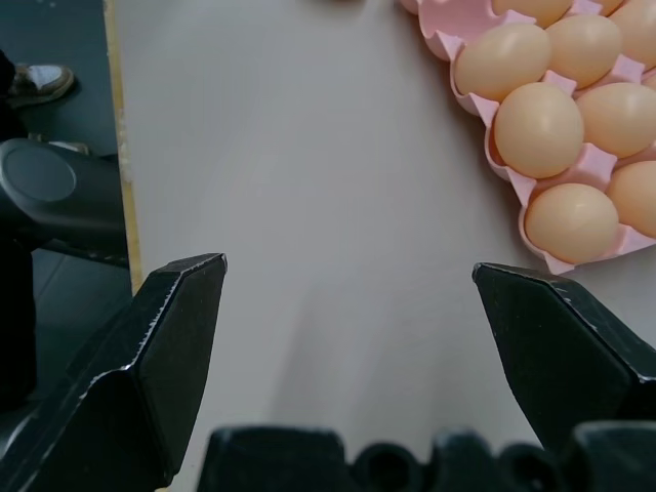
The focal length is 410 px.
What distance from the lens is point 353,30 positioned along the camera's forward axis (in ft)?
0.887

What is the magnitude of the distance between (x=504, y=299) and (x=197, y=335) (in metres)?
0.065

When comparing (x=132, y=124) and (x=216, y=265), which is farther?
(x=132, y=124)

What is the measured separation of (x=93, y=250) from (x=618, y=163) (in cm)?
45.3

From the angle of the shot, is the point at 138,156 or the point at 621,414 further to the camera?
the point at 138,156

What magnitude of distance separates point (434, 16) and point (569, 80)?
0.088 meters

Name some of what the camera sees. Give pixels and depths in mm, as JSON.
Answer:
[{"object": "carton", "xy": [443, 26], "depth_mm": 251}]

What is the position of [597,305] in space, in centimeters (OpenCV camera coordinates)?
(4.6, 1.0, 6.8)

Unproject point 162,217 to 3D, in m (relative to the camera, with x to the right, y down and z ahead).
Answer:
(-0.088, -0.015, 0.223)

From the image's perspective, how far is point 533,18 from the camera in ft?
0.757

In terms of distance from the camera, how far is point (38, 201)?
36.0cm

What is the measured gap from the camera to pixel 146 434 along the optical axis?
0.061 metres

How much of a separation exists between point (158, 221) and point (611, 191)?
0.780ft

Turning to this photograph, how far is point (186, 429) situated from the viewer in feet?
0.238

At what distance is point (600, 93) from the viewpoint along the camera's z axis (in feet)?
0.686

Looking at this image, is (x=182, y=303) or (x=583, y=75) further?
(x=583, y=75)

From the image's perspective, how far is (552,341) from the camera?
72 millimetres

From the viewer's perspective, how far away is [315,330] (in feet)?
0.647
